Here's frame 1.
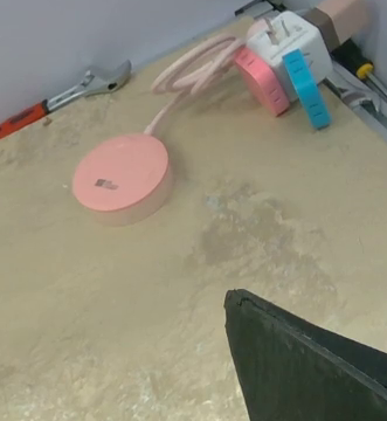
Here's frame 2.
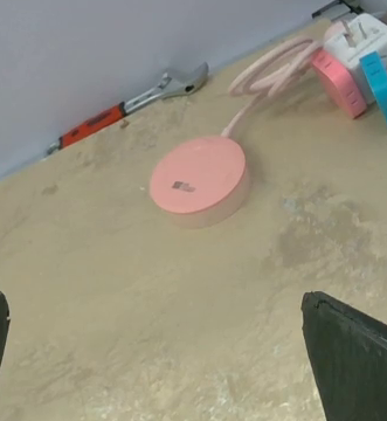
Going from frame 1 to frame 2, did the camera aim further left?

yes

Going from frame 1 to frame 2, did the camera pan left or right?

left

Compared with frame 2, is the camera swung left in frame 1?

no

